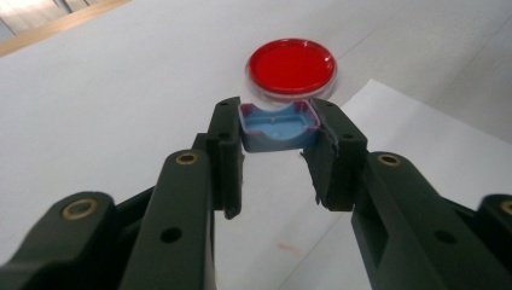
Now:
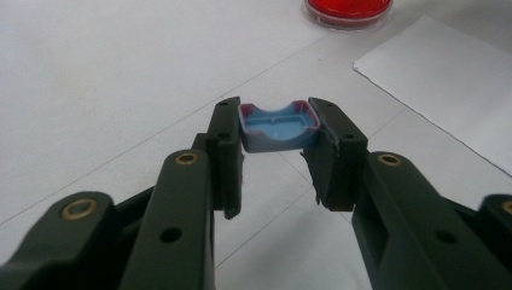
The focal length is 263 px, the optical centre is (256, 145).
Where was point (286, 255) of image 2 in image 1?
out of view
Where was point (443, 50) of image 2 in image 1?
[392, 120]
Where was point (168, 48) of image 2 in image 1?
[105, 144]
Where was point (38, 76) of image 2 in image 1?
out of view
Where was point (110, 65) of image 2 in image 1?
[42, 171]
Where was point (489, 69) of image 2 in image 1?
[439, 141]
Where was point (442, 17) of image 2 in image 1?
[390, 79]
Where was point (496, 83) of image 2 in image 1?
[447, 159]
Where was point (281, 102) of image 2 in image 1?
hidden
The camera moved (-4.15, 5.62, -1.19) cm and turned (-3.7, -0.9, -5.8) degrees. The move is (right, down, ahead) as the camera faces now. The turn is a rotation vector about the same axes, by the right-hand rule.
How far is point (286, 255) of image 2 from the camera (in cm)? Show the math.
Match in image 1: out of view, so can't triangulate
Depth ≈ 13.0 cm
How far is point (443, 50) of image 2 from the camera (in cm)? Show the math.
Match in image 1: (392, 120)
Lens distortion: small
With the camera's turn undone = (392, 120) rotated by (3.7, 0.9, 5.8) degrees = (401, 117)
Parallax in y = 117 - 50 = 67 px
Pixels from centre = 117 - 145 = -28 px
Depth = (focal length × move down - pixels from centre × move ahead) / parallax = (263 × 5.62 - (-28) × (-1.19)) / 67 = (1478.06 - 33.32) / 67 = 1444.74 / 67 = 21.6 cm
